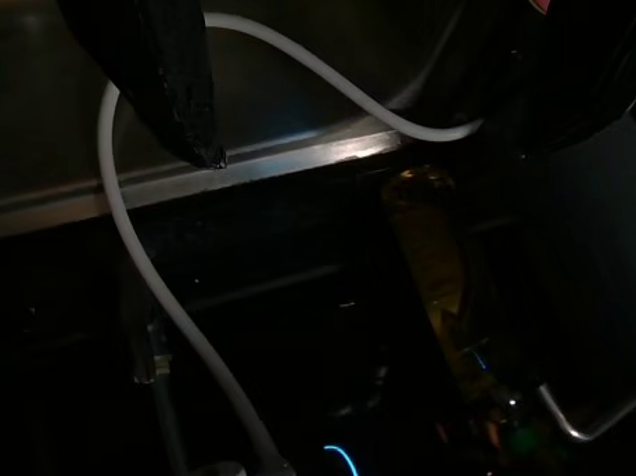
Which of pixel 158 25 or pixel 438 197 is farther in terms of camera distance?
pixel 438 197

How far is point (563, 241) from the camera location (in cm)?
39.8

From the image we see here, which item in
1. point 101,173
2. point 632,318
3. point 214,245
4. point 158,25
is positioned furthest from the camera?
point 214,245

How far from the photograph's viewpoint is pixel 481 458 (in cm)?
49.4

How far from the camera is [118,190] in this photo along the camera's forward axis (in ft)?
1.386

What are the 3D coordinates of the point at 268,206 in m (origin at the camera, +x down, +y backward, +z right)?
(-0.029, -0.505, -0.047)

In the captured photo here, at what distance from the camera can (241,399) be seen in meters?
0.367

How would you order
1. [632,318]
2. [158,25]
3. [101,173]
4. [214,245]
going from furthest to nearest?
[214,245] → [101,173] → [632,318] → [158,25]

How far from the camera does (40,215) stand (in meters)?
0.422

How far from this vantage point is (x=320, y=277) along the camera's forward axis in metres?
0.549

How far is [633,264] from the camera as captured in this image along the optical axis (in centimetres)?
36.8

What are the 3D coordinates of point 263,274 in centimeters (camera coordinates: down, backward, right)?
(3.6, -53.9, -5.4)

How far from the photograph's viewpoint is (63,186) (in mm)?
424

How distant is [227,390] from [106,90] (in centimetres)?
24.8

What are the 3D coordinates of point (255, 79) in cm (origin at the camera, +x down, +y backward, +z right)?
(-13.6, -46.9, -5.4)

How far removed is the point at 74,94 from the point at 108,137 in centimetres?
5.6

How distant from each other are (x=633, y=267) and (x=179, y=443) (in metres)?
0.351

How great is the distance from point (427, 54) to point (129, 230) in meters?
0.262

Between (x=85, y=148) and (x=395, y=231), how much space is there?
277 mm

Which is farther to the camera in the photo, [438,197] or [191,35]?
[438,197]

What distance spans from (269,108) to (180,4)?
39.8 cm

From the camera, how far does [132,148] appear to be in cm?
44.3
